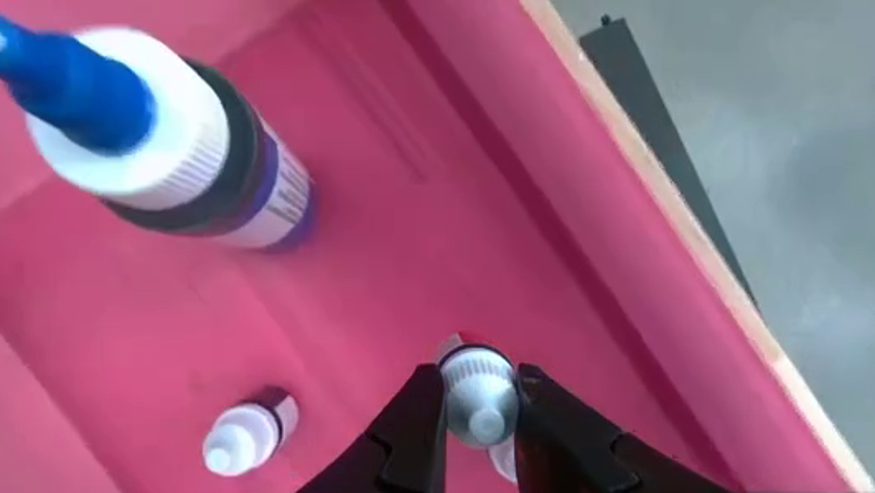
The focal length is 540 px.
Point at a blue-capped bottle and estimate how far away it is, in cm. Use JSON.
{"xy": [168, 139], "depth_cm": 8.5}
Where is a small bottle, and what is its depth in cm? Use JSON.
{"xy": [478, 398], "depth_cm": 9.6}
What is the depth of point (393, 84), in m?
0.180
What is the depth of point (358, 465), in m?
0.065
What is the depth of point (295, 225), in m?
0.155
